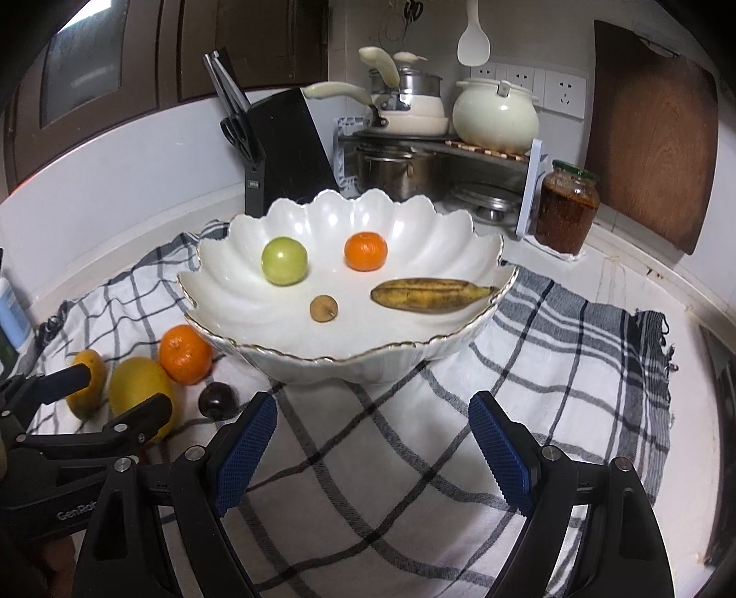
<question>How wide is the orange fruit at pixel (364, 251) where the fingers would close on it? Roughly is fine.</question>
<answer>4 cm.</answer>
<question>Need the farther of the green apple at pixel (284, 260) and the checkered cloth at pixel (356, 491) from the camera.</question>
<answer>The green apple.</answer>
